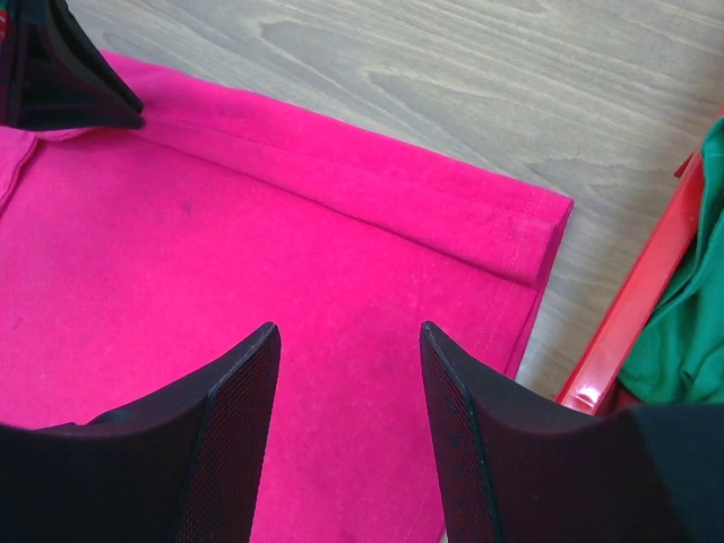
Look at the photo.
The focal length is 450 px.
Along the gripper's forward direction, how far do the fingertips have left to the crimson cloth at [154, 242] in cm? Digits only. 15.0
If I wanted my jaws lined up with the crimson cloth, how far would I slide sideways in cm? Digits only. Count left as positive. 14.9
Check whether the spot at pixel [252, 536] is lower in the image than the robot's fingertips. yes
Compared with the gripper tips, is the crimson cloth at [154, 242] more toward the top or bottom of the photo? top
